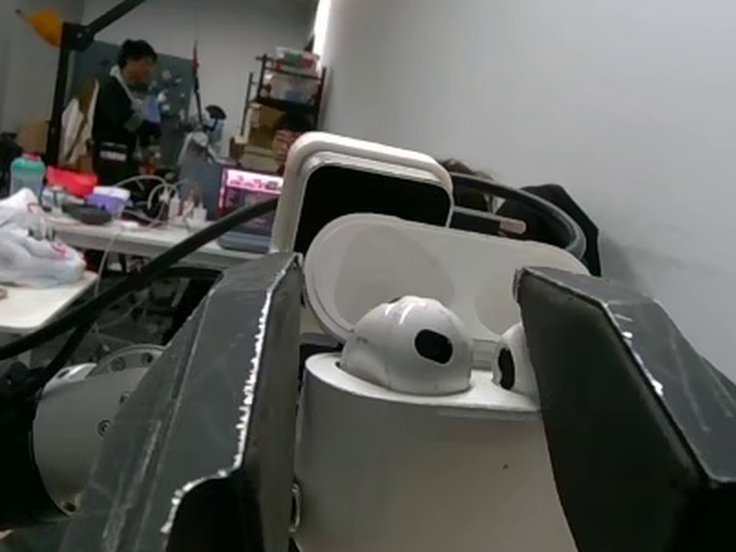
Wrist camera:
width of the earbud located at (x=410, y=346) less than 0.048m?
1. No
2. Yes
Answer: 2. Yes
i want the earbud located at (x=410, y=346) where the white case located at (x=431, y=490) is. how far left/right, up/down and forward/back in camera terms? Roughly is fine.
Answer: 0.00m to the right / 0.02m down / 0.01m back
